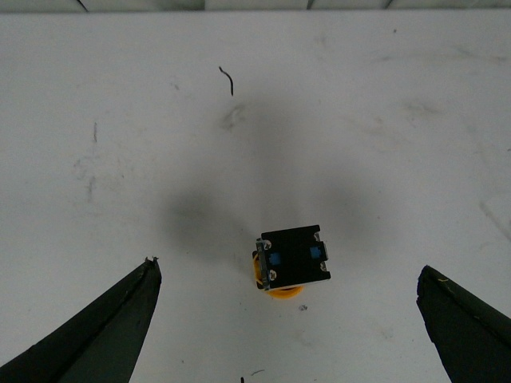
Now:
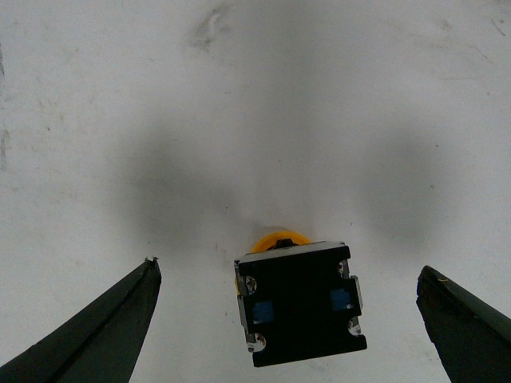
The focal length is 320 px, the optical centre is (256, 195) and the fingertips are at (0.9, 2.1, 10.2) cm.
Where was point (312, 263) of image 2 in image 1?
[300, 232]
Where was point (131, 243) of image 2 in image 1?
[174, 253]
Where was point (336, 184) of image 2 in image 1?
[314, 214]
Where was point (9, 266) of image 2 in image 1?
[87, 268]
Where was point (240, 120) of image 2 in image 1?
[251, 174]
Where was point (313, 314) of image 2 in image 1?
[301, 259]
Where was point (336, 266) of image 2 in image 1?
[313, 235]
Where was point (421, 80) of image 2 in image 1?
[366, 152]
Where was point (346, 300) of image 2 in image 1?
[318, 253]
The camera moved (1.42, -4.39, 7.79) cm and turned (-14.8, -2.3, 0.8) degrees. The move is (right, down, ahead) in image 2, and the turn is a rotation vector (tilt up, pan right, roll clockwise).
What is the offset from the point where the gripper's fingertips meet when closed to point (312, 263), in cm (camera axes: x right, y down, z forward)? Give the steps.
Match in image 1: (300, 232)
Lens distortion: small
Corrected for the turn = (300, 232) rotated by (14.8, 2.3, -0.8) degrees = (313, 148)
Disparity in y = 148 - 263 = -115 px
Pixels from centre = 148 - 195 = -47 px
Depth = (focal length × move down - pixels from centre × move ahead) / disparity = (320 × (-4.39) - (-47) × 7.79) / (-115) = (-1404.8 - (-366.13)) / (-115) = -1038.67 / (-115) = 9.0 cm
Right of the camera = (x - centre x) × depth / focal length = (312 - 256) × 9.0 / 320 = 1.6 cm
Down from the camera = (y - centre y) × depth / focal length = (263 - 195) × 9.0 / 320 = 1.9 cm
Offset = (right, down, depth) - fingertips = (1.6, 1.9, 9.0) - (0.9, 2.1, 10.2) = (0.7, -0.2, -1.2) cm
Between the fingers? yes
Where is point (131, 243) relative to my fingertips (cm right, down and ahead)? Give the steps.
Match in image 1: (174, 253)
Lens distortion: small
Corrected for the turn = (174, 253) rotated by (14.8, 2.3, -0.8) degrees = (189, 171)
Disparity in y = 171 - 243 = -72 px
Pixels from centre = 171 - 195 = -24 px
Depth = (focal length × move down - pixels from centre × move ahead) / disparity = (320 × (-4.39) - (-24) × 7.79) / (-72) = (-1404.8 - (-186.96)) / (-72) = -1217.84 / (-72) = 16.9 cm
Right of the camera = (x - centre x) × depth / focal length = (131 - 256) × 16.9 / 320 = -6.6 cm
Down from the camera = (y - centre y) × depth / focal length = (243 - 195) × 16.9 / 320 = 2.5 cm
Offset = (right, down, depth) - fingertips = (-6.6, 2.5, 16.9) - (0.9, 2.1, 10.2) = (-7.5, 0.4, 6.7) cm
Between the fingers? no
